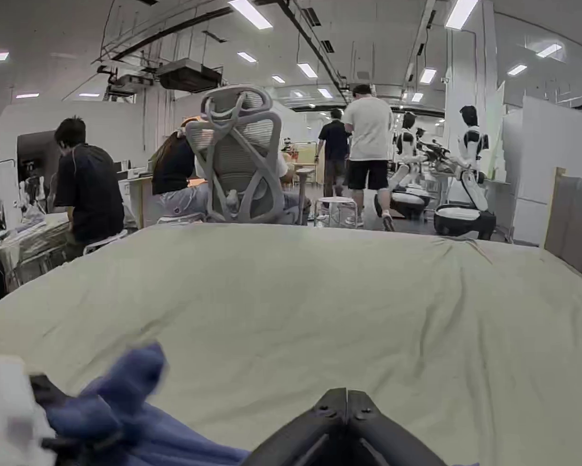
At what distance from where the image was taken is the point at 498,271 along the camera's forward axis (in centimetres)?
60.4

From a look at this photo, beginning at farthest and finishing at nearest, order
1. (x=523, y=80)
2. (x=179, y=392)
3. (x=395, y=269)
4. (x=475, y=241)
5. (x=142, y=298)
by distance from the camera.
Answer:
(x=523, y=80) → (x=475, y=241) → (x=395, y=269) → (x=142, y=298) → (x=179, y=392)

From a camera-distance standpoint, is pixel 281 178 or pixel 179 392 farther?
pixel 281 178

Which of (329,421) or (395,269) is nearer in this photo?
(329,421)

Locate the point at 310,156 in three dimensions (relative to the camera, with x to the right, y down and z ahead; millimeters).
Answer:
(440, -1990, 6800)

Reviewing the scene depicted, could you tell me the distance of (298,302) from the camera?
52.8 cm

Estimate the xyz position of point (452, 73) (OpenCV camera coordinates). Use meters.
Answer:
(3.142, -3.598, 4.406)

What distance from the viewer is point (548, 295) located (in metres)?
0.44

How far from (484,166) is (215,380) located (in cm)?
341.4

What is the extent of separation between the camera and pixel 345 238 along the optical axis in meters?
0.96

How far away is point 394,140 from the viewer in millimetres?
3545

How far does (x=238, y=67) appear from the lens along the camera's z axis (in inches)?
267.98

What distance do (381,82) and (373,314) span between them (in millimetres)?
8115

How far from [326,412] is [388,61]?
27.391 ft

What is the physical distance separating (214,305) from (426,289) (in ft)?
1.53

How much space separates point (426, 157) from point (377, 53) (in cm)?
514.0

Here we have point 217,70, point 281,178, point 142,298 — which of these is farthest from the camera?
point 217,70

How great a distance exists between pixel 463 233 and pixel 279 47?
6.63 m

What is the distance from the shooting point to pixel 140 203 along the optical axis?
2.48 metres

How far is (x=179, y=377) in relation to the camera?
13.08 inches

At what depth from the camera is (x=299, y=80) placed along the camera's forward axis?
23.578ft

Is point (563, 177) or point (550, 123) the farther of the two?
point (550, 123)

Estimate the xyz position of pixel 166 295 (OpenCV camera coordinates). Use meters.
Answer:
(-0.295, 0.133, 0.580)
